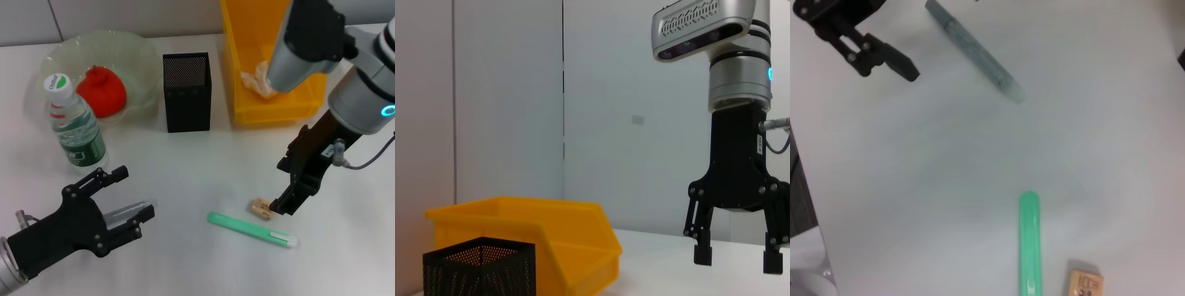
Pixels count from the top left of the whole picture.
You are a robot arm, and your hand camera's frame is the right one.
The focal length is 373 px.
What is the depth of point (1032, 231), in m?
0.282
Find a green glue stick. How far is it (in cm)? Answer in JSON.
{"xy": [1029, 246], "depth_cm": 27.9}
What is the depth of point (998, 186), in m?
0.298
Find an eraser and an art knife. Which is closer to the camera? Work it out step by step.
Eraser: at (1085, 284), depth ≈ 26.1 cm
Art knife: at (975, 53), depth ≈ 32.7 cm
Compare the depths: 26.1 < 32.7
Closer: eraser
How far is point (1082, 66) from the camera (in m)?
0.319
